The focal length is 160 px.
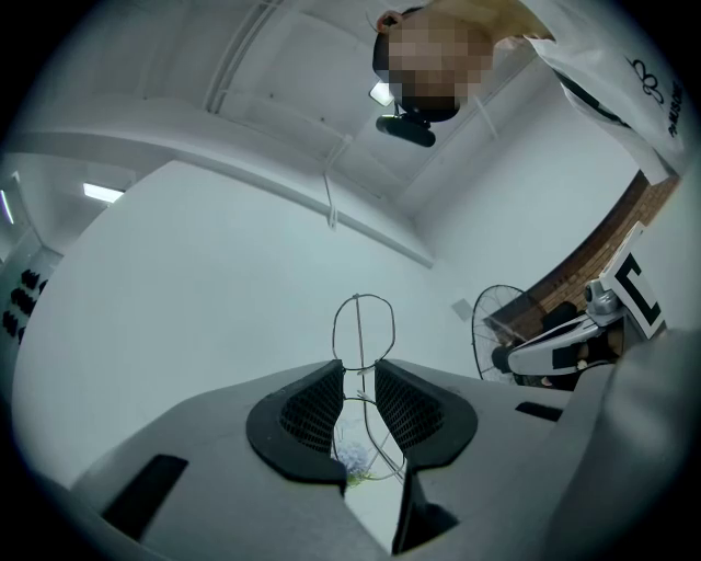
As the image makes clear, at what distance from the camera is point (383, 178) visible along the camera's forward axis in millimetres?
1969

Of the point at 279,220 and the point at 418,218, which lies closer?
the point at 279,220

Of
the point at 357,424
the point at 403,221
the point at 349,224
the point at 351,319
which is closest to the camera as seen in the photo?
the point at 357,424

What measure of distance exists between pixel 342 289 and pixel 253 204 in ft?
2.01

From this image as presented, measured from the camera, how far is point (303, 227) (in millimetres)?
839

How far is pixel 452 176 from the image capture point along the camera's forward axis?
77.17 inches

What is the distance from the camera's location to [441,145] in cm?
165.8

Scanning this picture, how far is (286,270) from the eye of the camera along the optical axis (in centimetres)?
60.4

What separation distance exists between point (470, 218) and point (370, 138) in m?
1.51

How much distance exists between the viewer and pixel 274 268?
572 millimetres

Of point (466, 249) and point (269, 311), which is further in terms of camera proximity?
point (466, 249)

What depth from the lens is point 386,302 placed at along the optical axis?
0.87 m

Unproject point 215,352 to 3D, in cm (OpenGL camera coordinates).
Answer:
(-33.4, -17.5, -31.0)

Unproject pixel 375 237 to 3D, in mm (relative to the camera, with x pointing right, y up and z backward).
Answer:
(173, 347, -1312)

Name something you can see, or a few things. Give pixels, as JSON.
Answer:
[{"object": "glasses", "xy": [362, 330]}]

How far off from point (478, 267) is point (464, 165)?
5.076 feet

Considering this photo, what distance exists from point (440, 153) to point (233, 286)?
8.610 ft

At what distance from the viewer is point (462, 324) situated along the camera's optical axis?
4.659 ft
